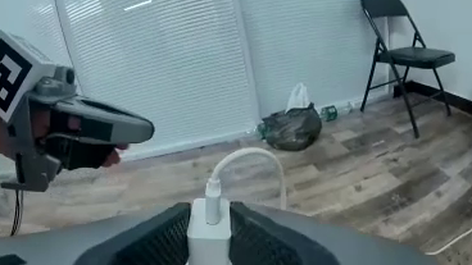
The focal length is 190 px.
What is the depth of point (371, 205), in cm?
57.3
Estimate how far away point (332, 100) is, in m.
1.277
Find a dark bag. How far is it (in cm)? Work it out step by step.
Pixel: (293, 131)
Opposite edges: (288, 112), (298, 151)
Apparent span = sqrt((298 - 288)^2 + (151 - 112)^2) = 40 px
Physical span ≈ 22.3 cm
Depth = focal length * physical span / apparent span = 190 * 22.3 / 40 = 105.9 cm
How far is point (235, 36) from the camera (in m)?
1.117
